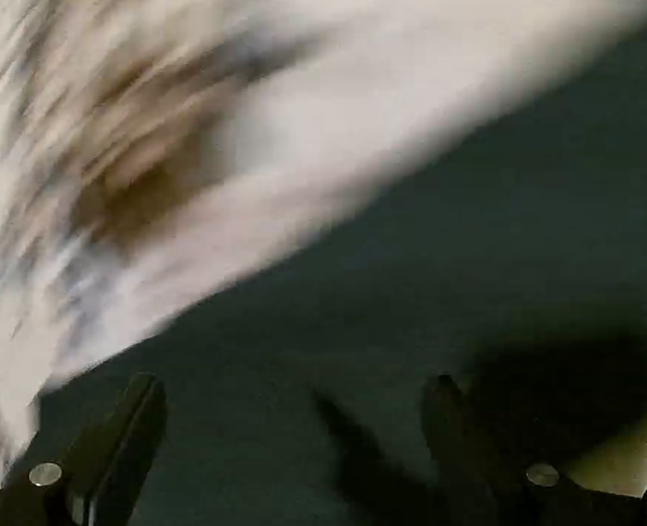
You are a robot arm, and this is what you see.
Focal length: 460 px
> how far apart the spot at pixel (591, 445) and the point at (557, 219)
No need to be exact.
7 centimetres.
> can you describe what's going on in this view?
a pale, soft-looking item with brownish patches fills the upper left, over a dark surface. two black gripper fingers, each with a round silver screw or pin, poke in at the bottom. there's a dark shadow at the lower right, with a small yellowish patch near the corner.
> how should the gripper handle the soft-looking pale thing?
close on it gently and lift slowly so it doesn't snag or get pulled out of shape.
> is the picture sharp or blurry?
it's quite blurry, especially the upper left, which looks smeared by motion.
